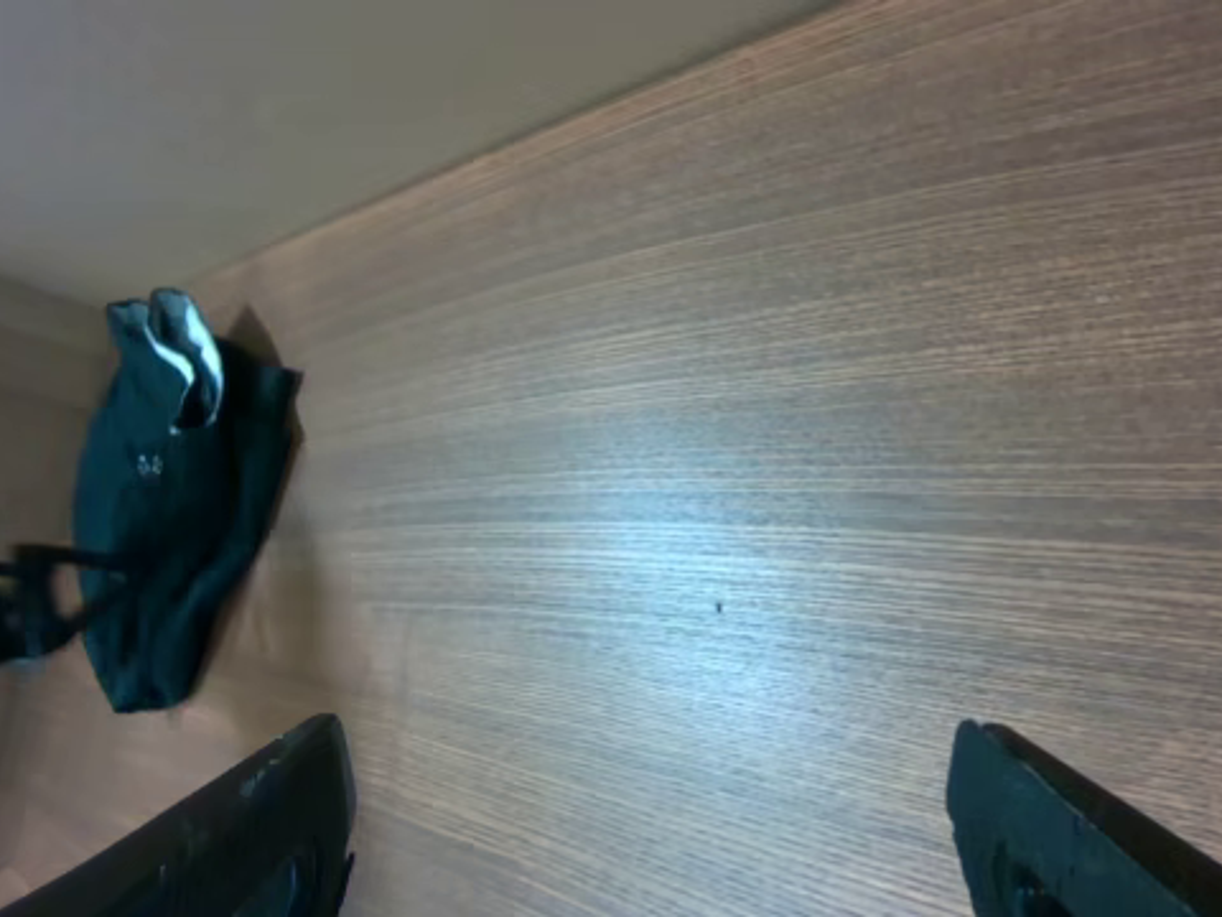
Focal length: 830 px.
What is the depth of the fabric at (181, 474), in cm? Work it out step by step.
Physical size ~ 27.4 cm
Endpoints: (139, 709), (208, 331)
Size in the image = sqrt((208 - 139)**2 + (709 - 331)**2) = 384 px
Distance from the camera = focal length * physical size / size in the image = 830 * 27.4 / 384 = 59.2 cm
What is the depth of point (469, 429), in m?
0.45
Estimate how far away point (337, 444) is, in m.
0.54
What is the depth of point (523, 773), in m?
0.37
